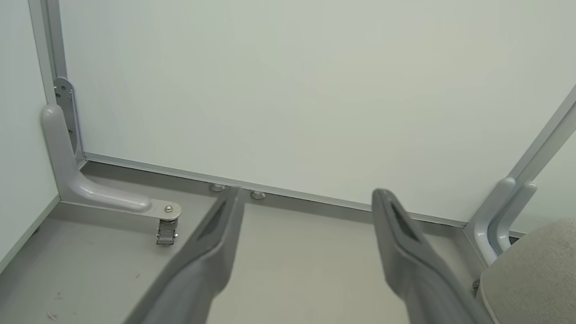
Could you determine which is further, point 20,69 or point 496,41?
point 496,41

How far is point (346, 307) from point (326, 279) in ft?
0.260

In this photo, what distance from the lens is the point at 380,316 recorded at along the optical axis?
0.643m

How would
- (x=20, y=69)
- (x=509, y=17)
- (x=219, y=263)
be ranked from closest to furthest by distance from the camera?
(x=219, y=263) → (x=20, y=69) → (x=509, y=17)

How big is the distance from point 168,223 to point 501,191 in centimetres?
80.6

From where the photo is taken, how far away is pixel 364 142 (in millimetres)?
728

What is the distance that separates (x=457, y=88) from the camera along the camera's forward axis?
0.663 metres

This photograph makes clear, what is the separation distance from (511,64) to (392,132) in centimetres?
26.3

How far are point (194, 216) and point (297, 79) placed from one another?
15.78 inches

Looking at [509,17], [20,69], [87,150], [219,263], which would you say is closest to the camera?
[219,263]

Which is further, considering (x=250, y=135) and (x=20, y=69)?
(x=250, y=135)

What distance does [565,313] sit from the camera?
426 millimetres

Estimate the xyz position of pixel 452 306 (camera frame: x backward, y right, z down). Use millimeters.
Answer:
(-71, 40, 34)

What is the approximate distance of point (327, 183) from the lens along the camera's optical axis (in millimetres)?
787

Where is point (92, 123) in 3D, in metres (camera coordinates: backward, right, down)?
(-0.708, -0.420, -0.082)

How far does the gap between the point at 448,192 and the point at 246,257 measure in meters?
0.535

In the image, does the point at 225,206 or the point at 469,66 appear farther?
the point at 469,66

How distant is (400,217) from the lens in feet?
0.336

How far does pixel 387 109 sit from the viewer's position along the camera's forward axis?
27.04 inches

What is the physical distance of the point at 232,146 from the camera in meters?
0.735

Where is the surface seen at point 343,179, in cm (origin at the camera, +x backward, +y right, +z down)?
(-78.1, 13.8, 4.3)

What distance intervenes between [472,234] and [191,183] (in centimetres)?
77.7

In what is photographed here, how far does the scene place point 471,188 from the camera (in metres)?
0.795
